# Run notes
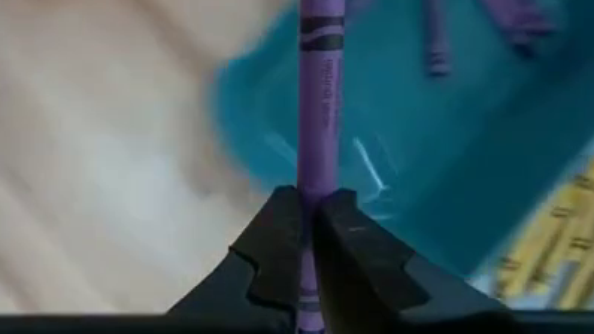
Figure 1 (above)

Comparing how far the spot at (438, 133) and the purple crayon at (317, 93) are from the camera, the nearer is the purple crayon at (317, 93).
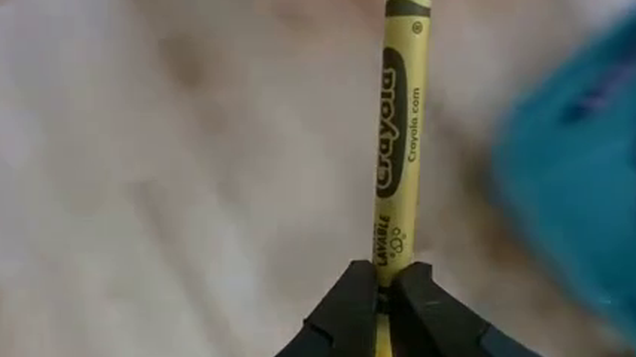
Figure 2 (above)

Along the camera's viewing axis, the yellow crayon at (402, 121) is 10 cm out.
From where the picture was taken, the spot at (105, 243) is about 27 cm away.
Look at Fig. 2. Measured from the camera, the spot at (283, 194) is 27 cm away.
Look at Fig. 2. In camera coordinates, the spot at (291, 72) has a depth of 28 cm.
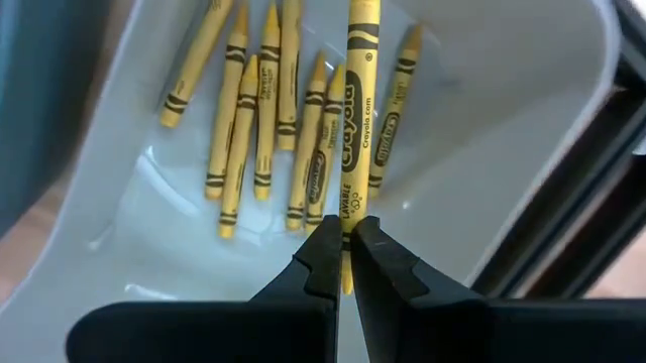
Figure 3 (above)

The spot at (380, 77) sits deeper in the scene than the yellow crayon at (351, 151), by 7 cm.
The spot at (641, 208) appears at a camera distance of 21 cm.
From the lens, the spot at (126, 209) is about 16 cm away.
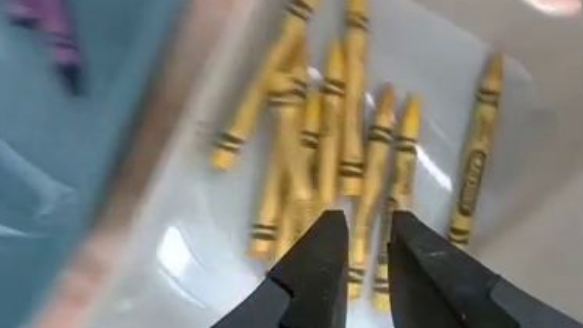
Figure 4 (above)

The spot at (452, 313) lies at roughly 7 cm from the camera.
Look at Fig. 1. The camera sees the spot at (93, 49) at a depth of 26 cm.
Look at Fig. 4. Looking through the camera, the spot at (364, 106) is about 21 cm away.
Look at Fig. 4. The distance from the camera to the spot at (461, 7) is 19 cm.
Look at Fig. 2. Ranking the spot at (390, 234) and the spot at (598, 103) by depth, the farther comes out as the spot at (598, 103).
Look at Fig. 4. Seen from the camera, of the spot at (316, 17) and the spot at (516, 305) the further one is the spot at (316, 17).
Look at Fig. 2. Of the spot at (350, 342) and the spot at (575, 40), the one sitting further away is the spot at (575, 40).
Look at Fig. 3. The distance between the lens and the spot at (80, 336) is 3 cm.
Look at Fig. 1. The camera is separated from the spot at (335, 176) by 10 cm.
